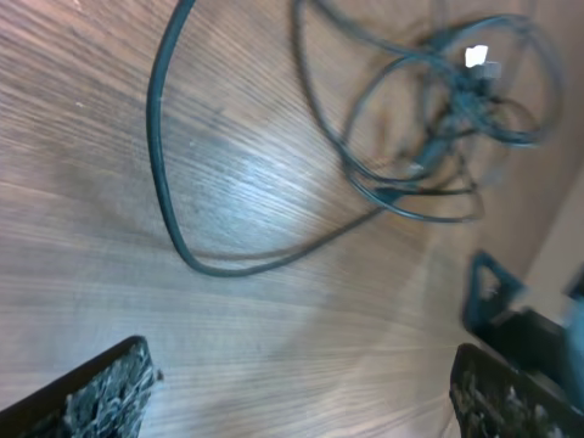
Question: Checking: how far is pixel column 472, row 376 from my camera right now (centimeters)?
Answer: 8.3 centimeters

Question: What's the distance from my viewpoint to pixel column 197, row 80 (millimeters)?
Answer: 168 millimeters

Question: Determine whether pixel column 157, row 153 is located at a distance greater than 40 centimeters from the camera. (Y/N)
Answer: N

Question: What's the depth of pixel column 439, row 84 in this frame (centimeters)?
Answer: 29.7 centimeters

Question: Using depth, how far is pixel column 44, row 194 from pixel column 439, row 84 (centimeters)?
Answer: 27.0 centimeters

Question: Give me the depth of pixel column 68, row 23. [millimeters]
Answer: 131 millimeters

